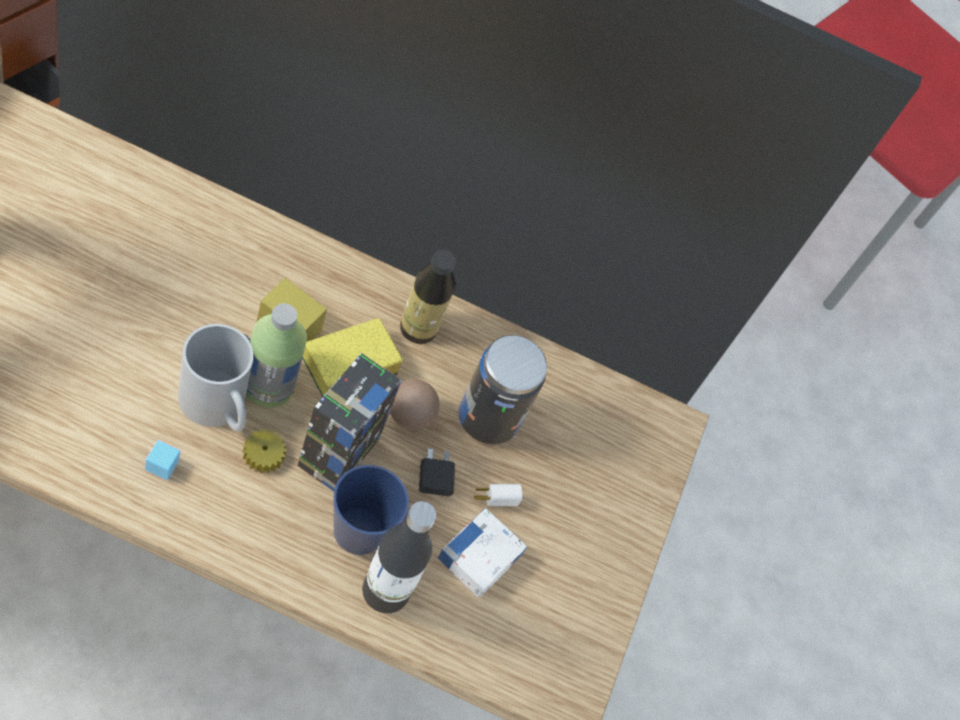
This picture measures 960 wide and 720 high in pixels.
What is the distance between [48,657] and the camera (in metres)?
2.561

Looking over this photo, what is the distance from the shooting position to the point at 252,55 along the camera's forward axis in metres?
2.136

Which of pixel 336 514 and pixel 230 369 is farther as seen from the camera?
pixel 230 369

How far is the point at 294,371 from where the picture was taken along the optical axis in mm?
1856

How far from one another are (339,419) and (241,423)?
0.479 ft

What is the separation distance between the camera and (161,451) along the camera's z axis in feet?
5.961

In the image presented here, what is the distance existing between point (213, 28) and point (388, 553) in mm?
863

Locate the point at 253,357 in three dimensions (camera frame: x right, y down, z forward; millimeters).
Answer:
(-280, -3, 1835)

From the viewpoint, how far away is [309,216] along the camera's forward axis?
7.839 feet

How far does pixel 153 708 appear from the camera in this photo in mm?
2559

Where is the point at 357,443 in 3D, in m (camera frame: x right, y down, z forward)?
(-0.148, 0.101, 1.788)

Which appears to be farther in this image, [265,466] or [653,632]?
[653,632]

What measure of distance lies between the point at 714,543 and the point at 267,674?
36.79 inches

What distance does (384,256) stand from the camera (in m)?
2.399

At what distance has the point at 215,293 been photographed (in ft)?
6.505

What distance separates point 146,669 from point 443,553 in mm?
967

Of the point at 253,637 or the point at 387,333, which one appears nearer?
the point at 387,333
